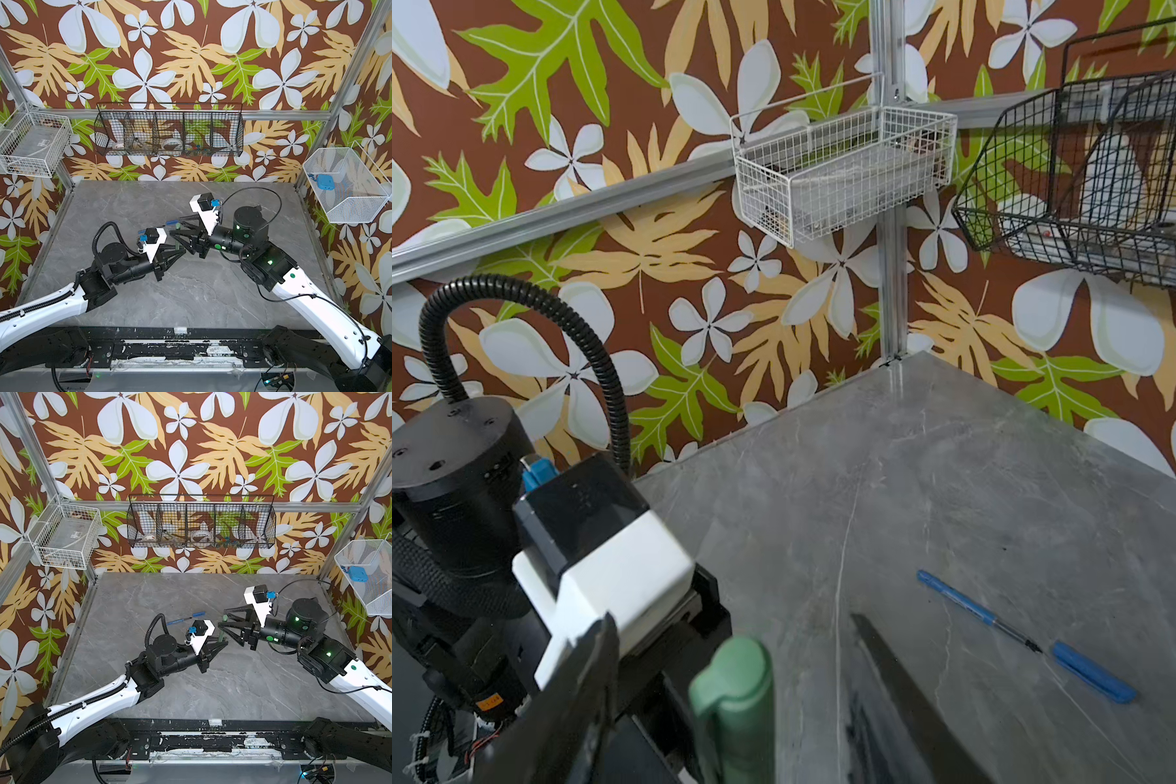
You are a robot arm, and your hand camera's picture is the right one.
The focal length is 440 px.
[INFO] viewer distance to the green pen cap at pixel <735, 698>: 82 mm
[INFO] the green pen cap at pixel <735, 698> offset left or right: right 2 mm
